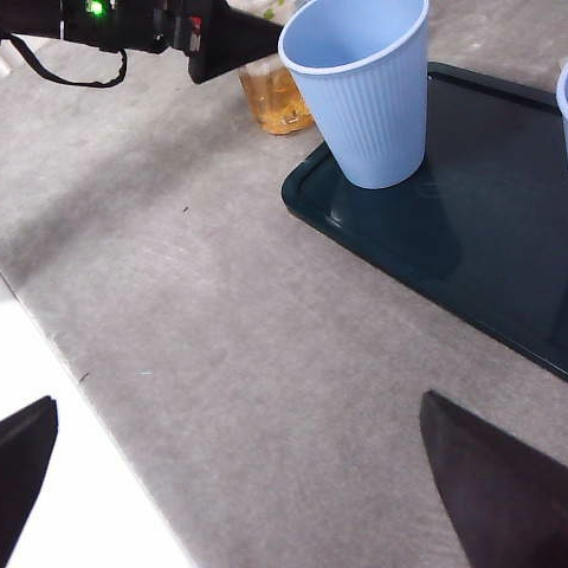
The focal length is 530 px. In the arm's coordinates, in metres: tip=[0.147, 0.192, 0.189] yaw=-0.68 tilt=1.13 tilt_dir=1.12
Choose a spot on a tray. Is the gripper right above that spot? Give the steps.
Tray: at (475, 233)
Spot straight below the gripper: below the image
Error right in the image ≈ 0.079 m
Error up in the image ≈ 0.173 m
Image right, in the arm's axes = (cos(yaw), sin(yaw)) = (cos(-0.68), sin(-0.68)) = (0.778, -0.629)
Image up, in the arm's axes = (-sin(yaw), cos(yaw)) = (0.629, 0.778)
Move = error right · image right + error up · image up = 0.079 · (0.778, -0.629) + 0.173 · (0.629, 0.778) = (0.170, 0.085) m
Goal = tip + move = (0.147, 0.192) + (0.170, 0.085) = (0.317, 0.277) m
Length of the move = √(0.170² + 0.085²) = 0.190 m
Lined up (within 0.02 m)? 0.190 ≥ 0.02, so no
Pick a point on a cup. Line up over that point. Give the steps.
Cup: at (365, 88)
Spot straight below the gripper: below the image
Error right in the image ≈ 0.042 m
Error up in the image ≈ 0.212 m
Image right, in the arm's axes = (cos(yaw), sin(yaw)) = (cos(-0.68), sin(-0.68)) = (0.778, -0.629)
Image up, in the arm's axes = (-sin(yaw), cos(yaw)) = (0.629, 0.778)
Move = error right · image right + error up · image up = 0.042 · (0.778, -0.629) + 0.212 · (0.629, 0.778) = (0.166, 0.139) m
Goal = tip + move = (0.147, 0.192) + (0.166, 0.139) = (0.313, 0.331) m
Length of the move = √(0.166² + 0.139²) = 0.217 m
Lined up before the move (within 0.02 m)? 0.217 ≥ 0.02, so no
